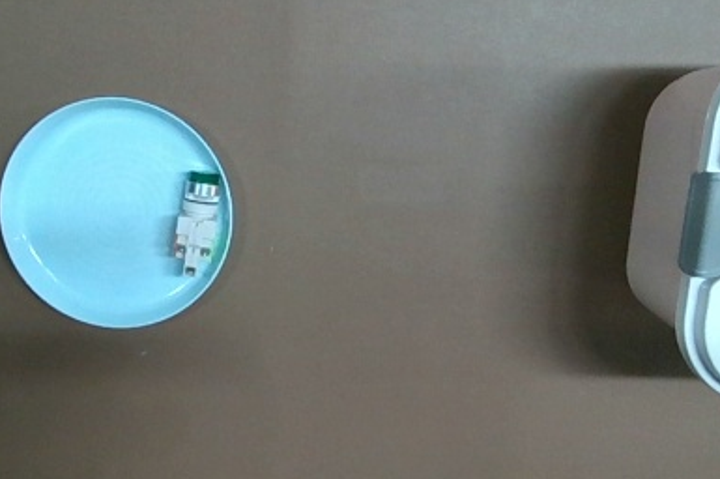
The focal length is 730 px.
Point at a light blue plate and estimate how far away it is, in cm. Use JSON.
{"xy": [96, 176], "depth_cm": 58.1}
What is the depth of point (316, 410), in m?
0.628
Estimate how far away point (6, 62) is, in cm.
56.4
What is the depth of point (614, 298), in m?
0.605
